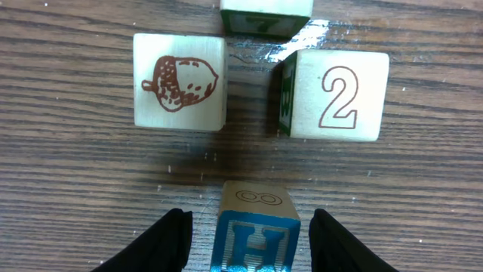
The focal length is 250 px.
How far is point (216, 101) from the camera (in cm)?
8.1
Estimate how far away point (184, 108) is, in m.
0.081
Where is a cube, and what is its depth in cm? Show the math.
Pixel: (334, 83)
Edge pixels: (331, 139), (336, 50)
Size in pixels = √((336 - 331)² + (139 - 50)²) = 89 px
Actual size ≈ 2.9 cm
Depth = focal length · actual size / size in pixels = 250 · 2.9 / 89 = 8.1 cm
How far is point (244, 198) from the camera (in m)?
0.098
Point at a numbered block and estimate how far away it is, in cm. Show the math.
Pixel: (259, 220)
Edge pixels: (217, 225), (297, 236)
Size in pixels = √((297 - 217)² + (236 - 225)²) = 81 px
Actual size ≈ 2.9 cm
Depth = focal length · actual size / size in pixels = 250 · 2.9 / 81 = 9.0 cm
